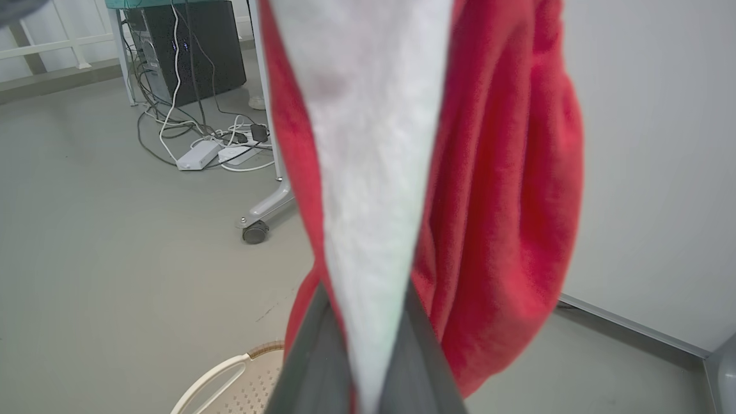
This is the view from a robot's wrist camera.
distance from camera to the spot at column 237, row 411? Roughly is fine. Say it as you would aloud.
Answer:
forty-two centimetres
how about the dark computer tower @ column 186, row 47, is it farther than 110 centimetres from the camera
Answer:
yes
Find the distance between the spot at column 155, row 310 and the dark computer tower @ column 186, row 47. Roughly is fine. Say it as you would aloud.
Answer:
one hundred thirty-nine centimetres
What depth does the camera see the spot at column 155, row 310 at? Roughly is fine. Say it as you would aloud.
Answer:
sixty-four centimetres
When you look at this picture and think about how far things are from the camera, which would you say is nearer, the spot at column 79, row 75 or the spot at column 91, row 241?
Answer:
the spot at column 91, row 241
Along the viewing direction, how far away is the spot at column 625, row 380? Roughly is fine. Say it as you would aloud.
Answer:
fifty-three centimetres
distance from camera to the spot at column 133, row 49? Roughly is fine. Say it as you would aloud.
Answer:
one hundred fifty-eight centimetres
